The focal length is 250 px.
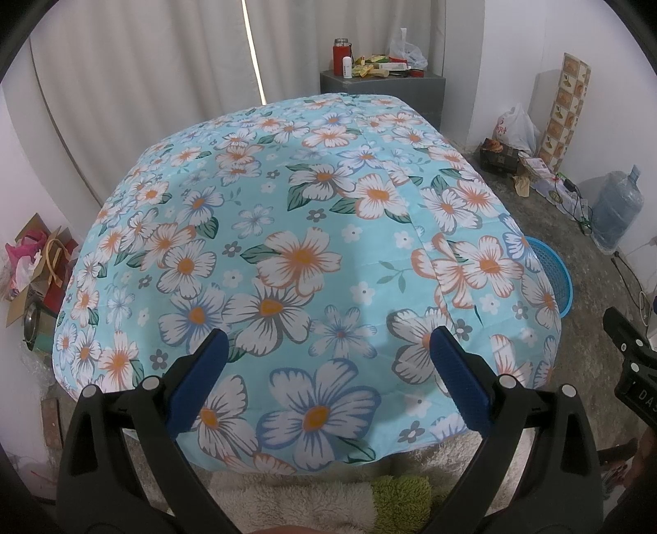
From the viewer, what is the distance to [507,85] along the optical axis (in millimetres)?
861

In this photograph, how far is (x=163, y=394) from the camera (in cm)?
5.7

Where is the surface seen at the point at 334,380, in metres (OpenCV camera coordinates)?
(0.002, 0.074, 0.146)

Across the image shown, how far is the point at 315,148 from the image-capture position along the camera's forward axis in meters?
0.32

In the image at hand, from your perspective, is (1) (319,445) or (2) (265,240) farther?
(2) (265,240)

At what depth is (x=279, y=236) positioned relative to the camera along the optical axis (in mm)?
225

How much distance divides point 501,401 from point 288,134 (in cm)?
39.5

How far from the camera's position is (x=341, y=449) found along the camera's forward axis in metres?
0.12

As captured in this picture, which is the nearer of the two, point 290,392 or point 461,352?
point 461,352

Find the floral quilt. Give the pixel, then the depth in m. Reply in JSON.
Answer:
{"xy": [296, 263], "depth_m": 0.205}

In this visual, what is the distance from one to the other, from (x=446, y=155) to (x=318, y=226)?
227mm

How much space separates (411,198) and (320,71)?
1123 mm

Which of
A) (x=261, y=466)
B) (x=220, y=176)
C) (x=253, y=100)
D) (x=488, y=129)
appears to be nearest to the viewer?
(x=261, y=466)

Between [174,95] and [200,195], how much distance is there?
1.00m

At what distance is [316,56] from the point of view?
85.8cm

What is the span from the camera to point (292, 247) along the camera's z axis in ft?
0.71

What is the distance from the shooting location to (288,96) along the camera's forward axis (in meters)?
0.98

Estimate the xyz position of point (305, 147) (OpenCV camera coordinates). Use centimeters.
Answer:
(-3.5, -15.7, 32.1)
